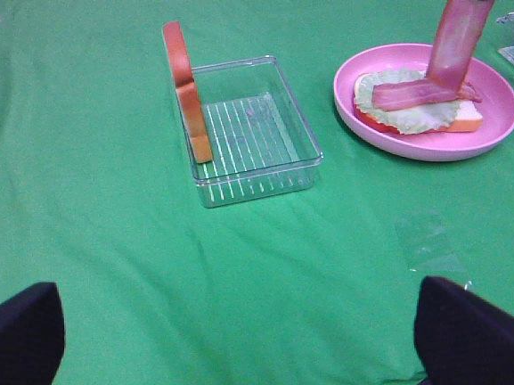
Please say whether the bacon at (463, 21) lies to the right of the robot's hand. Reply YES or NO.
YES
With 10 centimeters more along my pointing direction, would I still be short of the bacon at (463, 21)? Reply YES or NO.
YES
